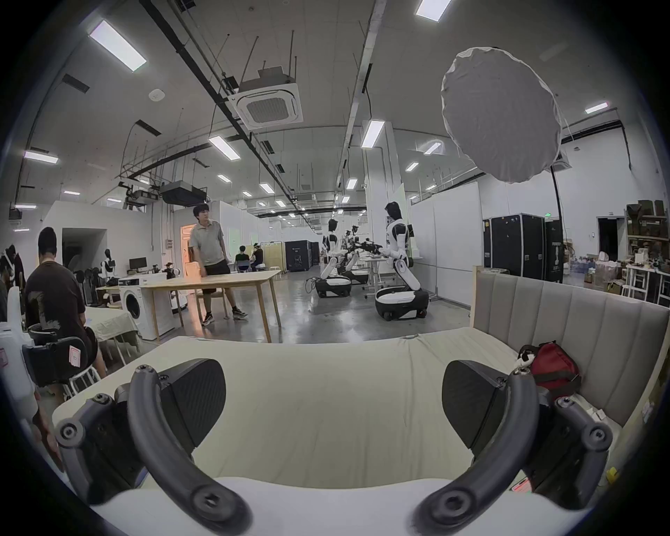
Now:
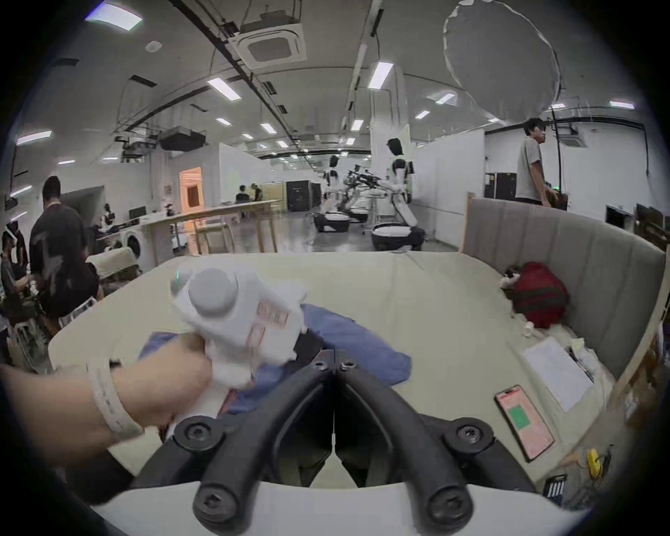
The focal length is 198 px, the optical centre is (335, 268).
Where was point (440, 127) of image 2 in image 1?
[430, 177]
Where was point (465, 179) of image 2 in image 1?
[463, 234]
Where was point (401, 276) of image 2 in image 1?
[420, 375]
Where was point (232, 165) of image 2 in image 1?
[232, 224]
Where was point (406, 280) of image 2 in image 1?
[425, 380]
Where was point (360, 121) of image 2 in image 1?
[355, 180]
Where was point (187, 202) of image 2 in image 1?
[187, 258]
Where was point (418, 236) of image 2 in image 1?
[422, 300]
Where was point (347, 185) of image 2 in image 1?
[347, 249]
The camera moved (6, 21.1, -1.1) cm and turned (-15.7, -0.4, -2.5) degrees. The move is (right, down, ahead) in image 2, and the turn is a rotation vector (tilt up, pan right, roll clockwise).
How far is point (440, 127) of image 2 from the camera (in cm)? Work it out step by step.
In image 1: (430, 177)
Lens distortion: too large to triangulate
Depth ≈ 693.5 cm
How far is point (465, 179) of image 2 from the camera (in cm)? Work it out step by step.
In image 1: (463, 234)
Lens distortion: too large to triangulate
Depth ≈ 218.1 cm
